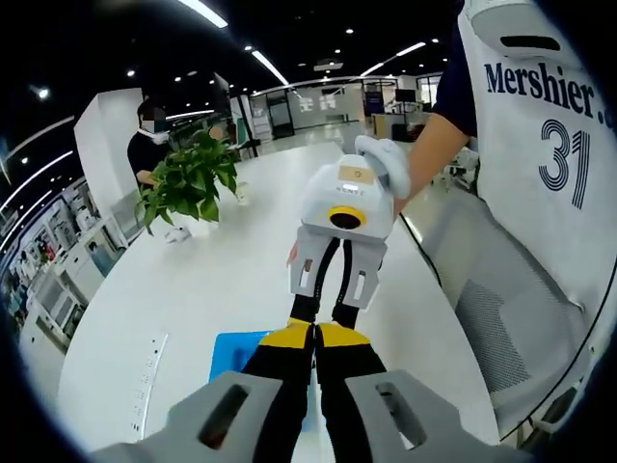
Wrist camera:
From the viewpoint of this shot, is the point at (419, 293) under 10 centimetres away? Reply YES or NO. NO
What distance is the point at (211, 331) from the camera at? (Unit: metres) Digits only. 0.331
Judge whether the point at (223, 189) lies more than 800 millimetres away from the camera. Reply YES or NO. YES
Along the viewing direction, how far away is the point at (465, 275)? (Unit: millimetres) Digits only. 305
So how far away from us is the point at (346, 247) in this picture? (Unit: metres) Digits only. 0.191
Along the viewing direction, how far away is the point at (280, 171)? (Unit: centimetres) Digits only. 113.7
